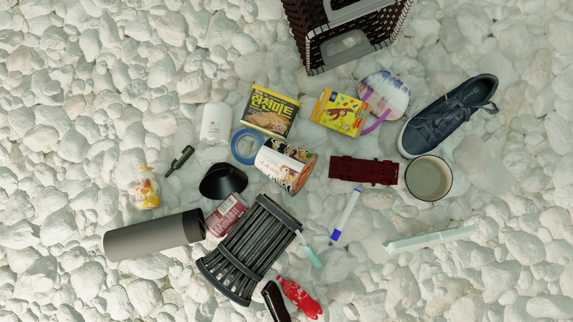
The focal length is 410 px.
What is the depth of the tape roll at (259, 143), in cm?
107.4
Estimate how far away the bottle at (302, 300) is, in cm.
102.2
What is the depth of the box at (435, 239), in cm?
97.6
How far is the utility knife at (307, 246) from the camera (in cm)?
99.0
